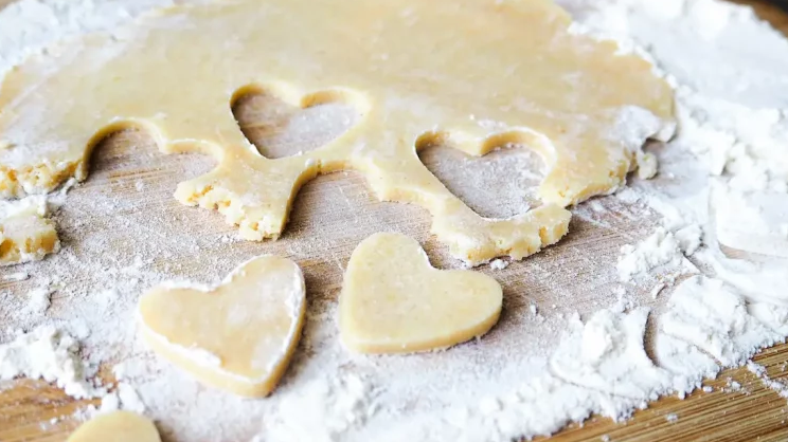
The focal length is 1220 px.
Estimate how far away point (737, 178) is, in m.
0.41
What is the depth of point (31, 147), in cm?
39.4
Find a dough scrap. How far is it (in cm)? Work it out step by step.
Location: (354, 57)
Edge pixels: (6, 85), (667, 90)
Apparent size = sqrt((667 - 6)^2 + (90 - 85)^2) = 661 px
Physical size: about 23.5 cm
Distance = focal length * physical size / apparent size = 1220 * 23.5 / 661 = 43.4 cm
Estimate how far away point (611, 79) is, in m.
0.45
